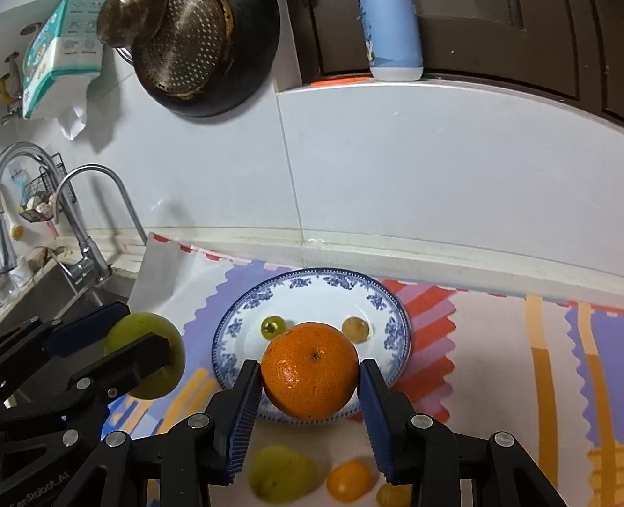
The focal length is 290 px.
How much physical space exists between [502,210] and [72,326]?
1.284ft

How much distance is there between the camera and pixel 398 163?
0.971ft

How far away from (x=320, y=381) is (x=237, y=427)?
0.037 metres

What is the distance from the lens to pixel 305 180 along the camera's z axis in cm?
35.1

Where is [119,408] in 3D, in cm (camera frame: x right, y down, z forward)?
(-22.9, 17.4, 24.6)

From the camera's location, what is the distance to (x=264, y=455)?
0.166 m

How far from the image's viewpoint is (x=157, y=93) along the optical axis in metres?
0.296

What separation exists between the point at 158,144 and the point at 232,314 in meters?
0.300

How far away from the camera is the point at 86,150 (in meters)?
0.465

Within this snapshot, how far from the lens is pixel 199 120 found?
0.348m

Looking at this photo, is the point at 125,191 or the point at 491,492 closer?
the point at 491,492

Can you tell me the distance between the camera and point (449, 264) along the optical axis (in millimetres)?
321

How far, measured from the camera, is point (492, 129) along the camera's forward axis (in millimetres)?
231

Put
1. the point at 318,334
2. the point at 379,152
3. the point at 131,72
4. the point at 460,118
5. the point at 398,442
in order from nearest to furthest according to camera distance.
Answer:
1. the point at 398,442
2. the point at 318,334
3. the point at 460,118
4. the point at 379,152
5. the point at 131,72

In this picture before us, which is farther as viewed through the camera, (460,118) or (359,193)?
(359,193)

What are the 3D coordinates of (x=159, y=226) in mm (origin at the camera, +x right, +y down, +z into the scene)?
(-299, -60, 511)

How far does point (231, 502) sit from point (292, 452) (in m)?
0.079

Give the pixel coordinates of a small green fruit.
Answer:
(273, 326)

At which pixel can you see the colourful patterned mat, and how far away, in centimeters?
(493,388), 21.7 centimeters
